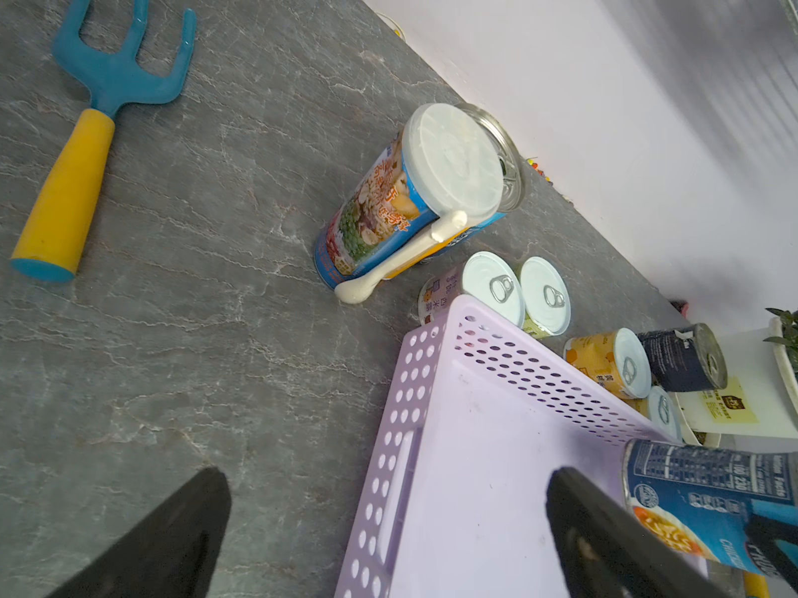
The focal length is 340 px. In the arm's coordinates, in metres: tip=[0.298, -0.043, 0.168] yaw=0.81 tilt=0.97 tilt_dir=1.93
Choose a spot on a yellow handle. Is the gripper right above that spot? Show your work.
Yellow handle: at (47, 252)
Spot straight below the gripper: (253, 456)
Offset right in the image ≈ -0.121 m
Offset up in the image ≈ 0.095 m
Image right, in the arm's axes = (cos(yaw), sin(yaw)) = (cos(0.81), sin(0.81)) = (0.689, 0.724)
Image up, in the arm's axes = (-sin(yaw), cos(yaw)) = (-0.724, 0.689)
Move = offset right × image right + offset up × image up = -0.121 × (0.689, 0.724) + 0.095 × (-0.724, 0.689) = (-0.152, -0.022) m
New position = tip + move = (0.298, -0.043) + (-0.152, -0.022) = (0.146, -0.065) m
Length of the move = √((-0.152)² + (-0.022)²) = 0.154 m
Lined up (within 0.02 m)? 0.154 ≥ 0.02, so no
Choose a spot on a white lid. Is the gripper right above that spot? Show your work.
White lid: at (449, 154)
Spot straight below the gripper: (253, 456)
Offset right in the image ≈ 0.047 m
Offset up in the image ≈ 0.138 m
Image right, in the arm's axes = (cos(yaw), sin(yaw)) = (cos(0.81), sin(0.81)) = (0.689, 0.724)
Image up, in the arm's axes = (-sin(yaw), cos(yaw)) = (-0.724, 0.689)
Move = offset right × image right + offset up × image up = 0.047 × (0.689, 0.724) + 0.138 × (-0.724, 0.689) = (-0.068, 0.129) m
New position = tip + move = (0.298, -0.043) + (-0.068, 0.129) = (0.230, 0.086) m
Length of the move = √((-0.068)² + 0.129²) = 0.146 m
Lined up (within 0.02 m)? 0.146 ≥ 0.02, so no
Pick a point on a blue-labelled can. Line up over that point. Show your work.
Blue-labelled can: at (695, 491)
Spot straight below the gripper: (253, 456)
Offset right in the image ≈ 0.310 m
Offset up in the image ≈ -0.030 m
Image right, in the arm's axes = (cos(yaw), sin(yaw)) = (cos(0.81), sin(0.81)) = (0.689, 0.724)
Image up, in the arm's axes = (-sin(yaw), cos(yaw)) = (-0.724, 0.689)
Move = offset right × image right + offset up × image up = 0.310 × (0.689, 0.724) + (-0.030) × (-0.724, 0.689) = (0.235, 0.204) m
New position = tip + move = (0.298, -0.043) + (0.235, 0.204) = (0.533, 0.161) m
Length of the move = √(0.235² + 0.204²) = 0.311 m
Lined up already (within 0.02 m)? 0.311 ≥ 0.02, so no
